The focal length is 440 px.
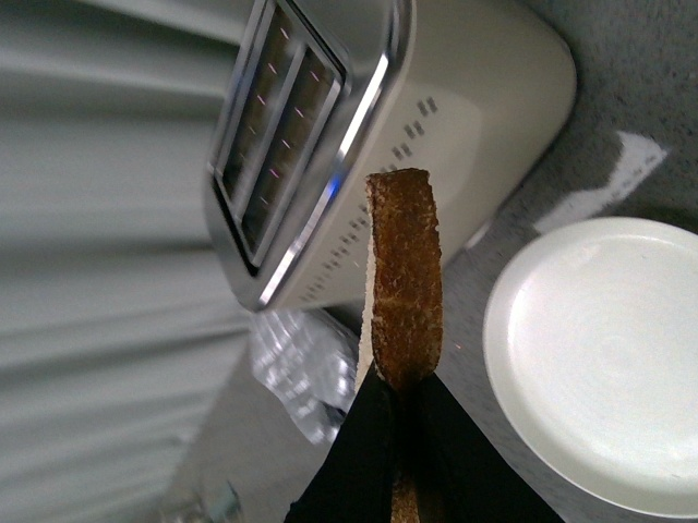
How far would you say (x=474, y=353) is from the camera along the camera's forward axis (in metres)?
0.39

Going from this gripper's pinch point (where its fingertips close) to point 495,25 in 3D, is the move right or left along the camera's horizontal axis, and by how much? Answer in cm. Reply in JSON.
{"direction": "right", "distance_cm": 7.0}

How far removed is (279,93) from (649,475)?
0.33m

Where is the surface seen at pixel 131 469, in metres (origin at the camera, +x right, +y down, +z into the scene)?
(-0.443, 0.411, 0.874)

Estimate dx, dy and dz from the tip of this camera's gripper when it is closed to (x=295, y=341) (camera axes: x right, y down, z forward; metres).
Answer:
(-0.079, 0.075, 0.466)

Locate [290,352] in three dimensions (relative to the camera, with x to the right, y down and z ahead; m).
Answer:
(-0.078, 0.113, 0.575)

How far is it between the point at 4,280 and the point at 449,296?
0.45m

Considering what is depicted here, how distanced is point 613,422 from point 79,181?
459mm

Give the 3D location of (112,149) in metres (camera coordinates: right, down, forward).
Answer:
(-0.207, -0.103, 0.377)

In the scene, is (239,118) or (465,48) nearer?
(465,48)

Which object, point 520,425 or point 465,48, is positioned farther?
point 520,425

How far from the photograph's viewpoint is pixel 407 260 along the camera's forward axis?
0.09m

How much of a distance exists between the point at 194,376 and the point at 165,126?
0.47 meters

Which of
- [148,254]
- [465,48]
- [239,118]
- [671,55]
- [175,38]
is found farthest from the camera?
[148,254]

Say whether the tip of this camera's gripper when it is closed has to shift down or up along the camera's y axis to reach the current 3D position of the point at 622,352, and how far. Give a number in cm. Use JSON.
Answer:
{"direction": "down", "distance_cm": 3.3}

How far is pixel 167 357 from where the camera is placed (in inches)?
25.74

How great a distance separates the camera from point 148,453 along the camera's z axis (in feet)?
2.83

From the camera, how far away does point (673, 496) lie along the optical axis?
257 mm

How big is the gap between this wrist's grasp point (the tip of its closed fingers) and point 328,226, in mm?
162

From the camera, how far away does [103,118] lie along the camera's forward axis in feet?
1.22

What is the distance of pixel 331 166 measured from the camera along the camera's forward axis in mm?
225

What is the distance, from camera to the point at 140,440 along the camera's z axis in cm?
80.6

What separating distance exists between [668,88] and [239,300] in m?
0.32

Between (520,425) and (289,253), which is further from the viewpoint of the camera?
(520,425)

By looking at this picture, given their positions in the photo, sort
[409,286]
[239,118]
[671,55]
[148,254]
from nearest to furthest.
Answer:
[409,286]
[671,55]
[239,118]
[148,254]

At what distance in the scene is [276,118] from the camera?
10.76 inches

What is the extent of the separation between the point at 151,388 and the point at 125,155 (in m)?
0.45
